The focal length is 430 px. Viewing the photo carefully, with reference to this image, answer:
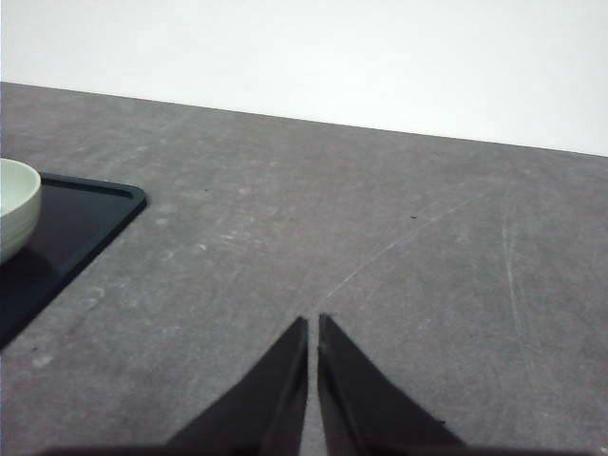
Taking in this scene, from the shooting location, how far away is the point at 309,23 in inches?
25.26

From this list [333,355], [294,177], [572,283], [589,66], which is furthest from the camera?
[589,66]

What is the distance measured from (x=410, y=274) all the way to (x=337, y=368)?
0.956 feet

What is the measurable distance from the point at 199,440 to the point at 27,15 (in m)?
0.831

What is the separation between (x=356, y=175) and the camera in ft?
1.779

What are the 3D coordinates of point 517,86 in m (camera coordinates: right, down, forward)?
(0.312, -0.213, 0.657)

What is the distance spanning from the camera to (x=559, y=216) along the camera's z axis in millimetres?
495

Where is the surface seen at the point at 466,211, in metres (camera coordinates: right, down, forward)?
(0.174, -0.017, 0.483)

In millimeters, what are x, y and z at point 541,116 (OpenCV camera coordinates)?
(358, -173, 676)

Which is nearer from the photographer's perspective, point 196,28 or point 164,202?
point 164,202

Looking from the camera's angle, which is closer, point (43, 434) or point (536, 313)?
point (43, 434)

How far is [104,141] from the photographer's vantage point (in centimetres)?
55.6

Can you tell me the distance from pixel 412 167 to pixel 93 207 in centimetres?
38.9

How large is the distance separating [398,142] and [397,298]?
1.231ft

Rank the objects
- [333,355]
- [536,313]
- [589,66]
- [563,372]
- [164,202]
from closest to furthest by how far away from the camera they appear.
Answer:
[333,355] → [563,372] → [536,313] → [164,202] → [589,66]

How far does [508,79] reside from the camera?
653 mm

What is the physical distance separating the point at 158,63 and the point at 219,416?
2.377ft

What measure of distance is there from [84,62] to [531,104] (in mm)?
717

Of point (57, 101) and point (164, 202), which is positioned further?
point (57, 101)

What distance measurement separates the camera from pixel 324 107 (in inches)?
27.65

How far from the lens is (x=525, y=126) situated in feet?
2.251

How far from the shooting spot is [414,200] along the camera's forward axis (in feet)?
1.626

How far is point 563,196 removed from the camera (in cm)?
54.5
